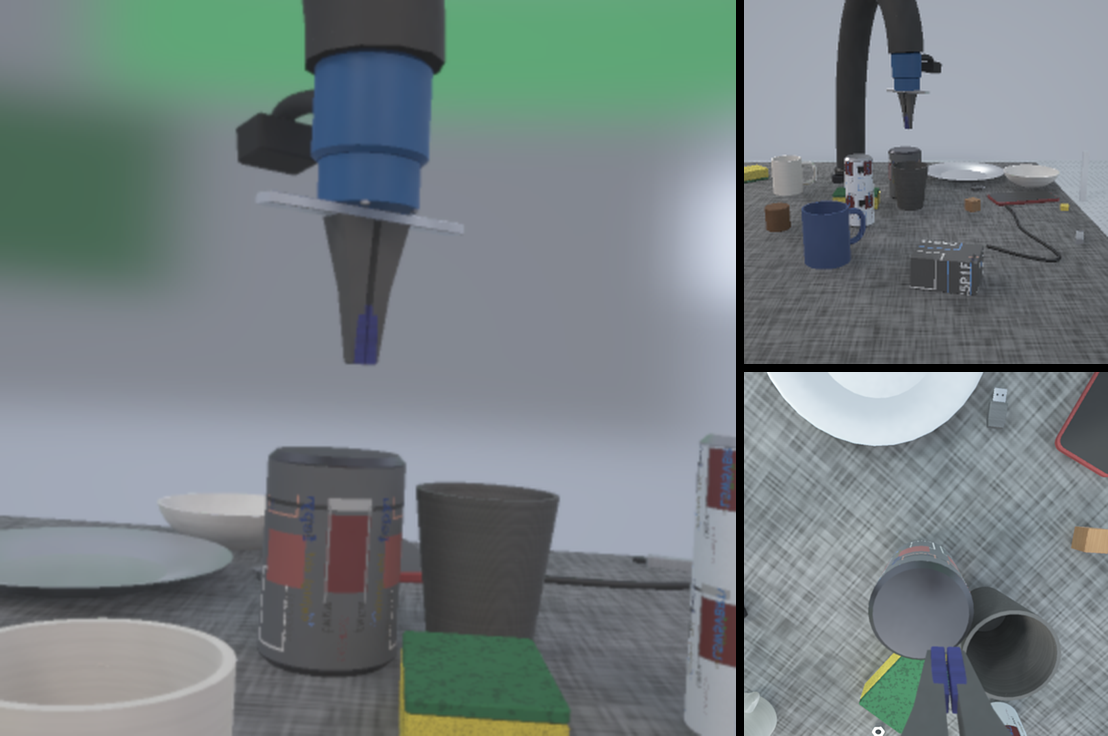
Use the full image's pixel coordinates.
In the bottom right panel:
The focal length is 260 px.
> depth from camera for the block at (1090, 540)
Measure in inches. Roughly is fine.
10 inches
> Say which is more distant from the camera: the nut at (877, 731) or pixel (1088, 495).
the nut at (877, 731)
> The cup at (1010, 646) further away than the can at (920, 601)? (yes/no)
yes
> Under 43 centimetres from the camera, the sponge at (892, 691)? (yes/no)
yes
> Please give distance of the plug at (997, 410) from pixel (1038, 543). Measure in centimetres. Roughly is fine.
14 centimetres
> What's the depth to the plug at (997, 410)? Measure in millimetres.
245 millimetres
